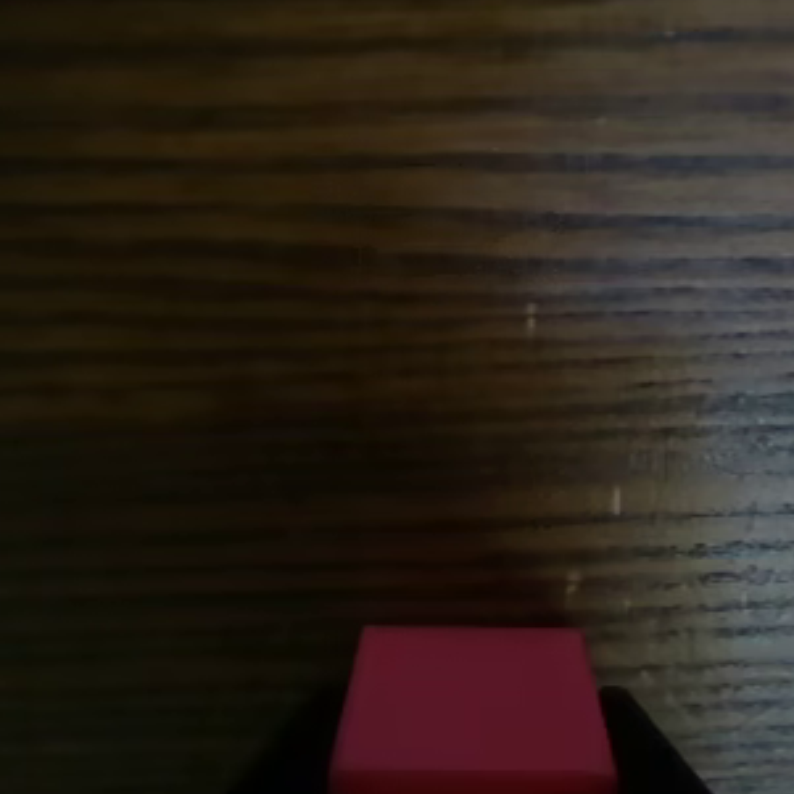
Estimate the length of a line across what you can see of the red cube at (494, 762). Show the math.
Physical size ≈ 2.4 cm
Edge pixels: (333, 762), (610, 762)
Apparent size = 610 − 333 = 277 px
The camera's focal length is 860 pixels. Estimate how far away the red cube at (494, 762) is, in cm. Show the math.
Depth = focal length × physical size / apparent size = 860 × 2.4 / 277 = 7.5 cm
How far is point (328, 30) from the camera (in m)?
0.086
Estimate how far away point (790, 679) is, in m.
0.104
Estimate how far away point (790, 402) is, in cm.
9.6
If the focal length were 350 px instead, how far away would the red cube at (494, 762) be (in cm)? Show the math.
Depth = focal length × physical size / apparent size = 350 × 2.4 / 277 = 3.0 cm
